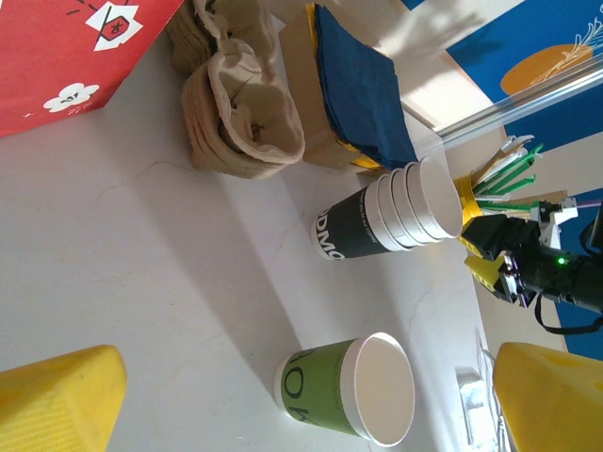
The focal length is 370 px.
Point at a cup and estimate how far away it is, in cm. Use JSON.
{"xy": [352, 386], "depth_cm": 27.9}
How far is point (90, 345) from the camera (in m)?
0.260
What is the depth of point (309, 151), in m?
0.484
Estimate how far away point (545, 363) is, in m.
0.077
